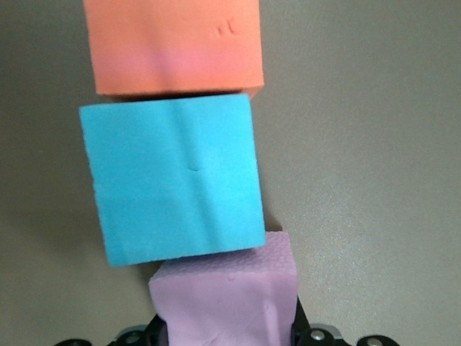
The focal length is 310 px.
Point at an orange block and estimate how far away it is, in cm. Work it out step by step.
Location: (155, 47)
Edges: (90, 48), (260, 48)
Size in pixels = 260 - 90 = 170 px
True size ≈ 5.8 cm
Depth = focal length * true size / size in pixels = 310 * 5.8 / 170 = 10.6 cm
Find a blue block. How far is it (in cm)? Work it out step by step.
Location: (173, 164)
Edges: (93, 186), (257, 167)
Size in pixels = sqrt((257 - 93)^2 + (186 - 167)^2) = 165 px
True size ≈ 5.8 cm
Depth = focal length * true size / size in pixels = 310 * 5.8 / 165 = 10.9 cm
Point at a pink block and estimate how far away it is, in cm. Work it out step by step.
Location: (226, 305)
Edges: (167, 326), (296, 303)
Size in pixels = sqrt((296 - 167)^2 + (326 - 303)^2) = 131 px
True size ≈ 5.1 cm
Depth = focal length * true size / size in pixels = 310 * 5.1 / 131 = 12.1 cm
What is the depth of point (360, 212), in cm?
18.3
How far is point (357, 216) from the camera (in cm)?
18.3
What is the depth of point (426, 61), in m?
0.172
